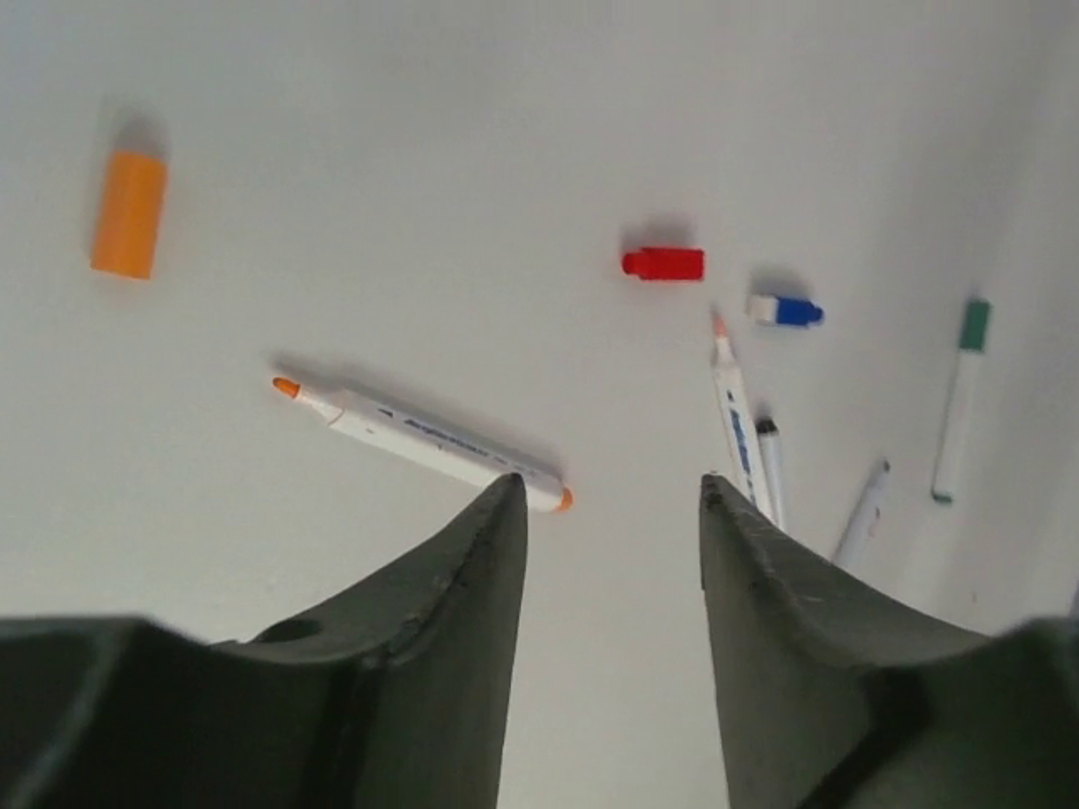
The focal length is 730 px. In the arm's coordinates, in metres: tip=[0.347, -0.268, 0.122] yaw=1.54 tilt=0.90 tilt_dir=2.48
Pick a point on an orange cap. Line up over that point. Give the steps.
Orange cap: at (125, 231)
Going straight down, the gripper lands at: (408, 408)
Error right in the image ≈ -0.073 m
Error up in the image ≈ 0.055 m
Image right, in the arm's axes = (cos(yaw), sin(yaw)) = (cos(1.54), sin(1.54)) = (0.031, 1.000)
Image up, in the arm's axes = (-sin(yaw), cos(yaw)) = (-1.000, 0.031)
Move = error right · image right + error up · image up = -0.073 · (0.031, 1.000) + 0.055 · (-1.000, 0.031) = (-0.057, -0.071) m
Target = tip + move = (0.347, -0.268) + (-0.057, -0.071) = (0.290, -0.339) m
Distance to move = √((-0.057)² + (-0.071)²) = 0.091 m
Already lined up (within 0.02 m)? 0.091 ≥ 0.02, so no
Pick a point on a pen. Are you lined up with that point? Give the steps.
Pen: at (393, 430)
Going straight down, the gripper lands at: (408, 408)
Error right in the image ≈ -0.007 m
Error up in the image ≈ -0.006 m
Image right, in the arm's axes = (cos(yaw), sin(yaw)) = (cos(1.54), sin(1.54)) = (0.031, 1.000)
Image up, in the arm's axes = (-sin(yaw), cos(yaw)) = (-1.000, 0.031)
Move = error right · image right + error up · image up = -0.007 · (0.031, 1.000) + (-0.006) · (-1.000, 0.031) = (0.006, -0.007) m
Target = tip + move = (0.347, -0.268) + (0.006, -0.007) = (0.353, -0.275) m
Distance to move = √(0.006² + (-0.007)²) = 0.009 m
Lined up (within 0.02 m)? 0.009 < 0.02, so yes
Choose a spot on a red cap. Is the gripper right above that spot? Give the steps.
Red cap: at (658, 262)
Going straight down, the gripper lands at: (408, 408)
Error right in the image ≈ 0.095 m
Error up in the image ≈ 0.047 m
Image right, in the arm's axes = (cos(yaw), sin(yaw)) = (cos(1.54), sin(1.54)) = (0.031, 1.000)
Image up, in the arm's axes = (-sin(yaw), cos(yaw)) = (-1.000, 0.031)
Move = error right · image right + error up · image up = 0.095 · (0.031, 1.000) + 0.047 · (-1.000, 0.031) = (-0.044, 0.096) m
Target = tip + move = (0.347, -0.268) + (-0.044, 0.096) = (0.303, -0.172) m
Distance to move = √((-0.044)² + 0.096²) = 0.106 m
Lined up (within 0.02 m)? 0.106 ≥ 0.02, so no
